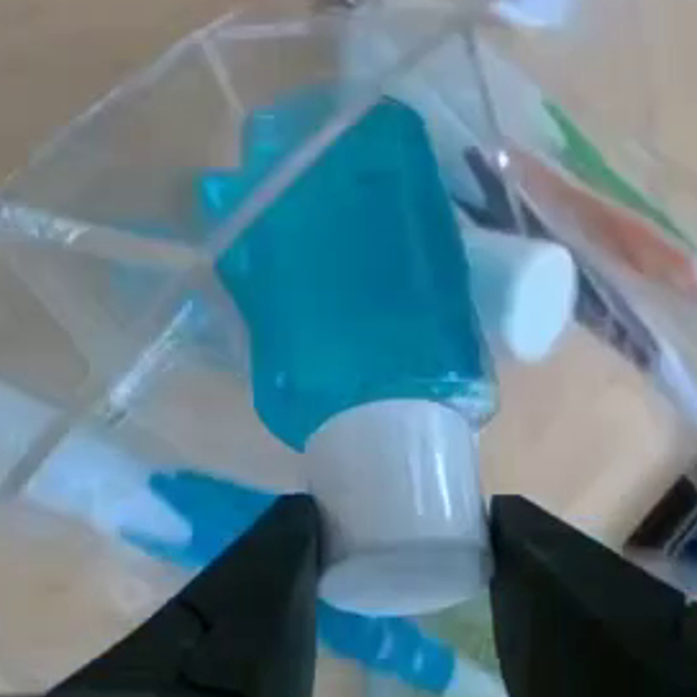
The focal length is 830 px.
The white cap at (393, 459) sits 10 cm from the camera.
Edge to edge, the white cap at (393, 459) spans 2 cm.
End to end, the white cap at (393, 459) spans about 3 cm.
